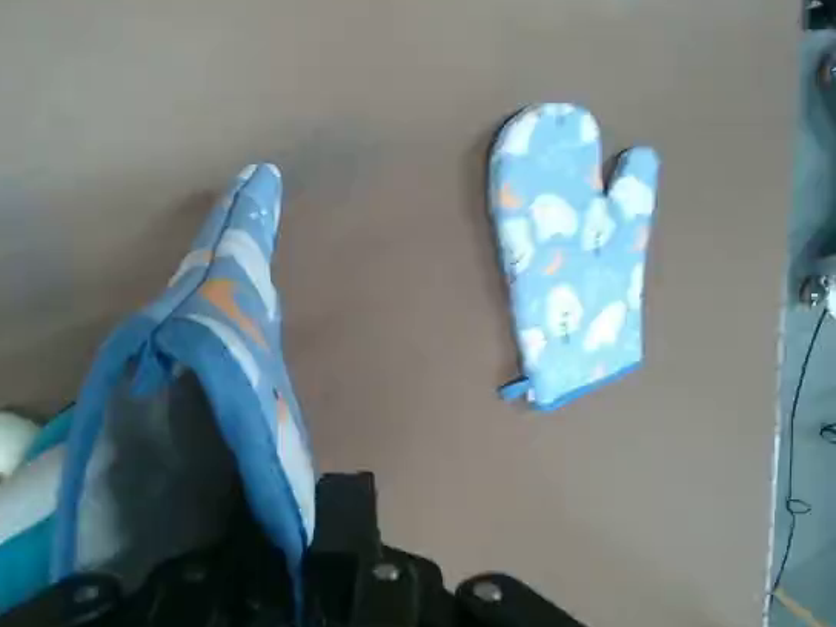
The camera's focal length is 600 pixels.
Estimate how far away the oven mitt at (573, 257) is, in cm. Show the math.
True span ≈ 25.5 cm
Edges: (573, 106), (573, 398)
Apparent span = 398 - 106 = 292 px
Distance from the camera = focal length * true span / apparent span = 600 * 25.5 / 292 = 52.4 cm
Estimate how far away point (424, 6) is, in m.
0.417
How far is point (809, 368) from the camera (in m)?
2.003
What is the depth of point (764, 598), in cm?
80.9
